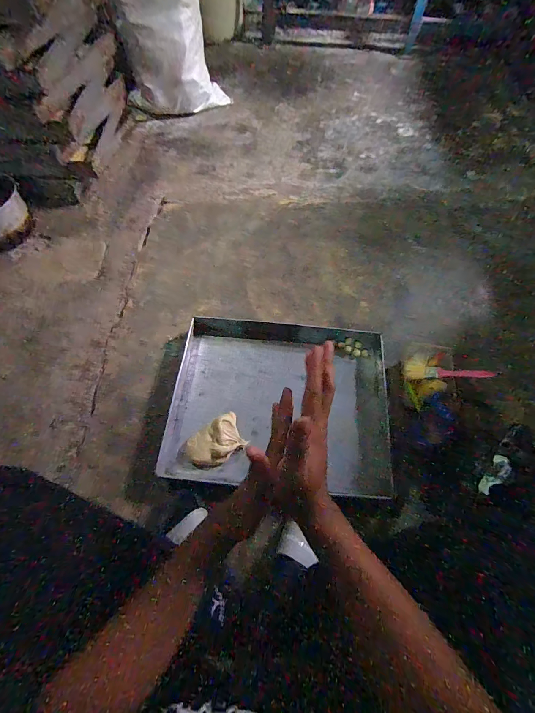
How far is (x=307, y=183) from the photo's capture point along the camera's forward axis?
48.84 inches

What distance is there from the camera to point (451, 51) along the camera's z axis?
155.2cm

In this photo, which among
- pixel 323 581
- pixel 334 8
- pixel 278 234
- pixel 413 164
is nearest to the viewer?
pixel 323 581

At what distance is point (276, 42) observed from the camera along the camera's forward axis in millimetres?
1761

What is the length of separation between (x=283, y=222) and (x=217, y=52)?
125.1cm

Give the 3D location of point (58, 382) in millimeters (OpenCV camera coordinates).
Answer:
(-549, 69, 846)

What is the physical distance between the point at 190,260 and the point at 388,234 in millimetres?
667

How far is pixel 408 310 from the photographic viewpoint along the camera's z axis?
3.080 feet

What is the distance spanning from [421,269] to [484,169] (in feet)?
2.082

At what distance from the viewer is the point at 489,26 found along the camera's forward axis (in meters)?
1.418

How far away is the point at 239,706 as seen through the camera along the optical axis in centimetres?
32.0

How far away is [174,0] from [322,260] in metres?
1.075

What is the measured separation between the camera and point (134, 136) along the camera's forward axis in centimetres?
135.3

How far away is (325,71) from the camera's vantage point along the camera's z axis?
1604 mm

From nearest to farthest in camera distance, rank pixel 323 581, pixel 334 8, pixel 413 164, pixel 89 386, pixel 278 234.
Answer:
pixel 323 581 → pixel 89 386 → pixel 278 234 → pixel 413 164 → pixel 334 8

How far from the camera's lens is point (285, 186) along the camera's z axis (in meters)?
1.227

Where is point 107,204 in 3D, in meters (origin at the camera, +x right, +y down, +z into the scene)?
(-0.582, -0.553, 1.171)

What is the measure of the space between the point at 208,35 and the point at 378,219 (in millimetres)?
1481

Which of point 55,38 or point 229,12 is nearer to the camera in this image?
point 55,38

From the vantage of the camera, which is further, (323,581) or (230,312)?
(230,312)

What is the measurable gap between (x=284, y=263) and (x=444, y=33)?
5.174ft

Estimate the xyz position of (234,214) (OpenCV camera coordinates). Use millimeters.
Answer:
(-118, -508, 1149)

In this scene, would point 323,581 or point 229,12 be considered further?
point 229,12
